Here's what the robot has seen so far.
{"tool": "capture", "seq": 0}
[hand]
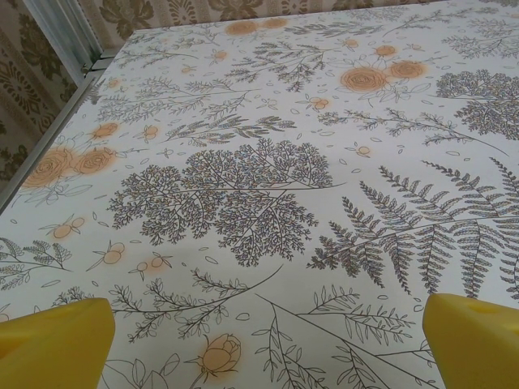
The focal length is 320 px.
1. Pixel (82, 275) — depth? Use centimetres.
That's 18.9 centimetres.
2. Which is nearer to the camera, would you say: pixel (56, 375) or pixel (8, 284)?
Pixel (56, 375) is the nearer one.
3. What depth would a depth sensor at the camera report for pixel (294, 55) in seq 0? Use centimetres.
It's 32.6 centimetres away.
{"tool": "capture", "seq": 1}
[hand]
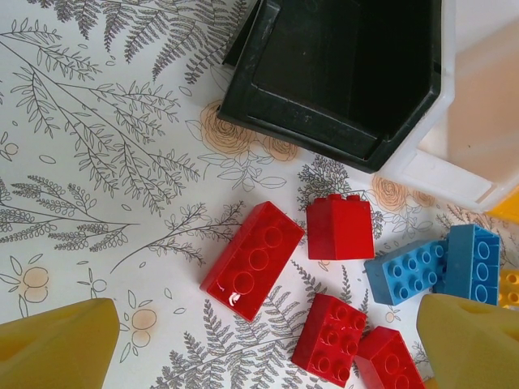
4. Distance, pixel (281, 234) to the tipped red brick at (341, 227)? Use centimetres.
About 4.0 centimetres, straight-line.
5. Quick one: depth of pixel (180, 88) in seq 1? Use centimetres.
Around 20.6 centimetres.
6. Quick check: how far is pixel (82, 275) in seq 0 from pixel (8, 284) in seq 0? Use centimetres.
The distance is about 4.7 centimetres.
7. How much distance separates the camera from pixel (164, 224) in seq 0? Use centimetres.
Somewhere near 20.7 centimetres.
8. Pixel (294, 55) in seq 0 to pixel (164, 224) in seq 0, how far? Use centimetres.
Somewhere around 22.5 centimetres.
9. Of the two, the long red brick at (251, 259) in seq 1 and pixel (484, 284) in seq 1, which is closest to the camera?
The long red brick at (251, 259) in seq 1 is closer.
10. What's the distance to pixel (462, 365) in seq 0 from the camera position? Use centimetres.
Around 7.7 centimetres.
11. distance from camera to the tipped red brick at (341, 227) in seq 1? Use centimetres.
20.2 centimetres from the camera.
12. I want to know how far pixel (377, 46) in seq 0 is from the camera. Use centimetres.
I'd estimate 31.8 centimetres.
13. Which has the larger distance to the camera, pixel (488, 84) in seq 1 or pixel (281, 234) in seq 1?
It would be pixel (488, 84) in seq 1.
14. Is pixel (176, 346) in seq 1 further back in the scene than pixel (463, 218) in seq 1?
No.
